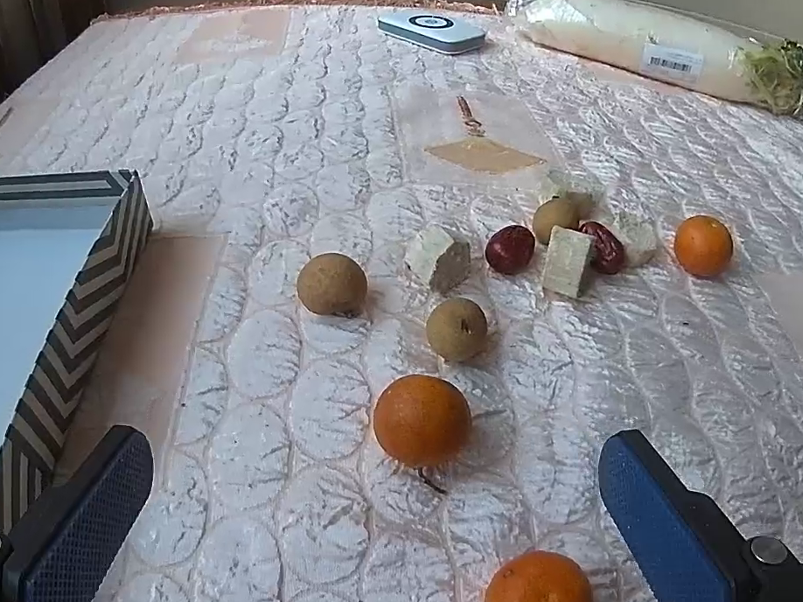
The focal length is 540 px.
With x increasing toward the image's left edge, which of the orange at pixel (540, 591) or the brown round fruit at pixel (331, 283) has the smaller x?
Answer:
The orange.
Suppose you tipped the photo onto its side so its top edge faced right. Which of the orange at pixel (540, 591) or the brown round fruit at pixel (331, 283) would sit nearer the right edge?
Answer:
The brown round fruit.
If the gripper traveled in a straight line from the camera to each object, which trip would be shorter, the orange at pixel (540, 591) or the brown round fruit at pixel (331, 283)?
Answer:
The orange.
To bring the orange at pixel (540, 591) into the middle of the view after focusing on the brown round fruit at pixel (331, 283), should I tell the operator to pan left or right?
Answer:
Right.
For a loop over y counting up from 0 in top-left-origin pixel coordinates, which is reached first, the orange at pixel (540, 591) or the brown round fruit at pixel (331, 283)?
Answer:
The brown round fruit.
